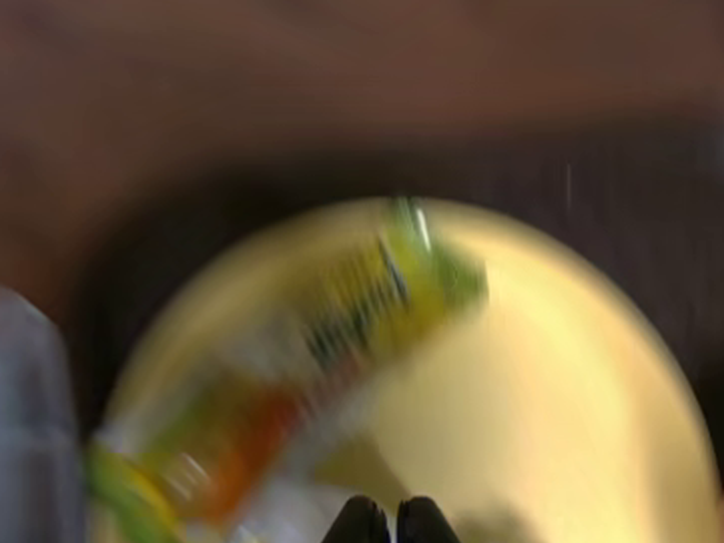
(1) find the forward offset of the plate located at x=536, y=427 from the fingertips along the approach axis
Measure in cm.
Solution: 11.4 centimetres
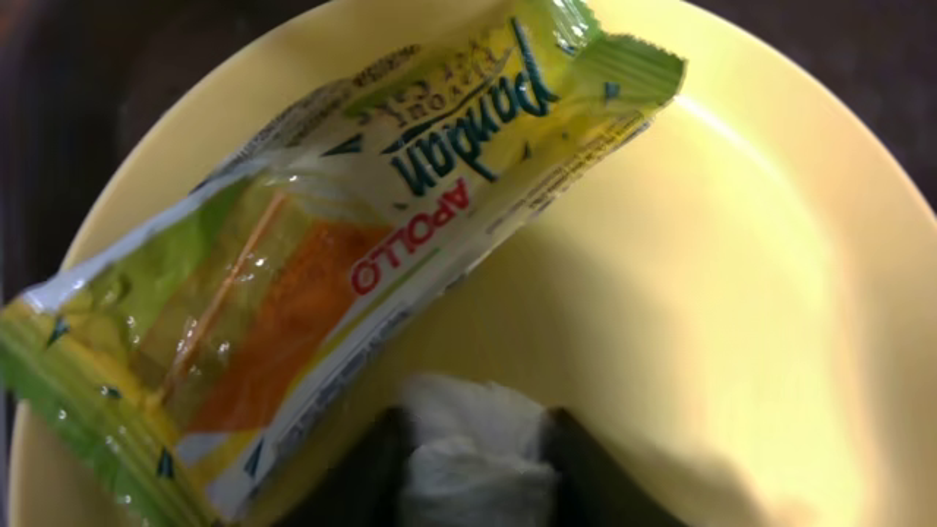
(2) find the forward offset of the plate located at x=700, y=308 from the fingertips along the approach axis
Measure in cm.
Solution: 3.1 centimetres
